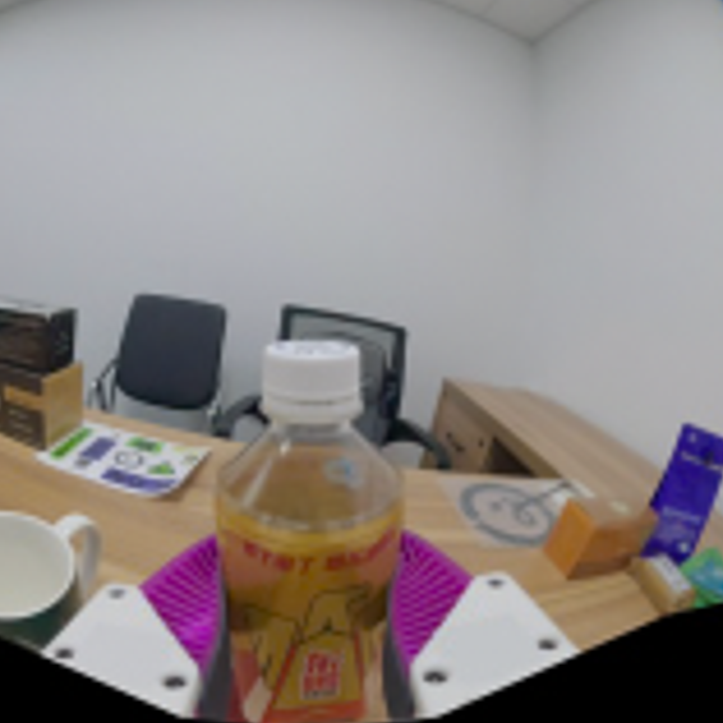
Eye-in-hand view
- Nearer to camera: the white cup @ <11, 568>, or pixel <485, 71>?
- the white cup @ <11, 568>
- Looking at this photo, what's the depth of pixel <66, 462>?
- 36.1 cm
- Along the optical axis, what's the offset from pixel <126, 481> to pixel <541, 398>?
- 103.9 cm
- What's the additional depth of pixel <596, 260> compared with the bottle @ <310, 536>?
- 114.4 cm
- what depth is pixel <269, 204> at
- 144.1 cm
